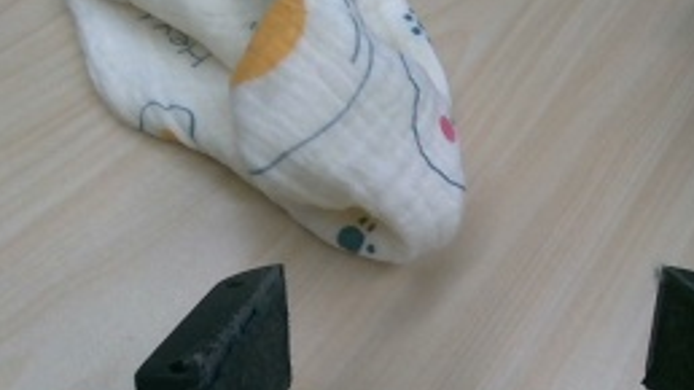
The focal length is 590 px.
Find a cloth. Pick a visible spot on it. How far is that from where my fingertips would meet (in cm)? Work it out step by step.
Where the fingertips would meet: pixel (469, 308), depth ≈ 11.4 cm
Cloth: pixel (294, 92), depth ≈ 15.3 cm
Forward = object depth - fingertip depth = 15.3 - 11.4 = 3.9 cm
Right of the fingertips ≈ -4.3 cm
Down from the fingertips ≈ -5.4 cm
Total distance = sqrt(forward^2 + right^2 + down^2) = sqrt(3.9^2 + (-4.3)^2 + (-5.4)^2) = 7.9 cm
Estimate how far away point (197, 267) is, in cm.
19.0
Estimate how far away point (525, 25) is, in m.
0.275
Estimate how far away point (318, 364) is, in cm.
18.5
